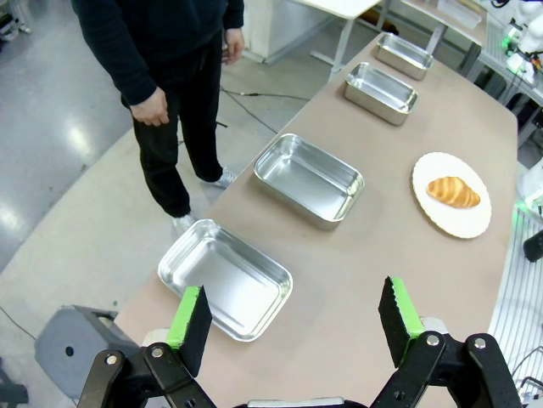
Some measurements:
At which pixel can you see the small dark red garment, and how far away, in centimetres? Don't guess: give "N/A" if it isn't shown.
N/A
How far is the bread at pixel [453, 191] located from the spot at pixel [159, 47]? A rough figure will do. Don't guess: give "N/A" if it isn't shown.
75 centimeters.
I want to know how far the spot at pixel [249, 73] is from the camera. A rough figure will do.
208 centimeters.
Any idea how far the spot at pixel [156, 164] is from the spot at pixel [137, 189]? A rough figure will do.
58 centimeters.
